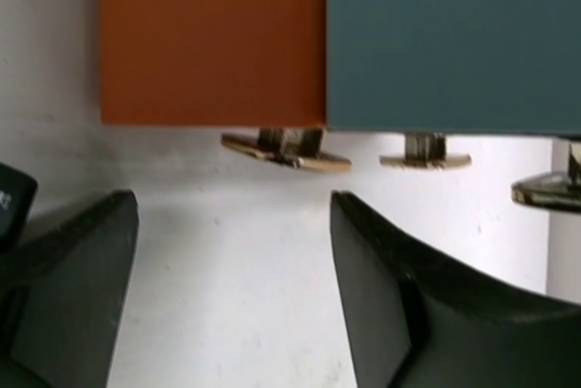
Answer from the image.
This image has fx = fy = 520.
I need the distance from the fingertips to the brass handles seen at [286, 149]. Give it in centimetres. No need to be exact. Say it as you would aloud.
Three centimetres

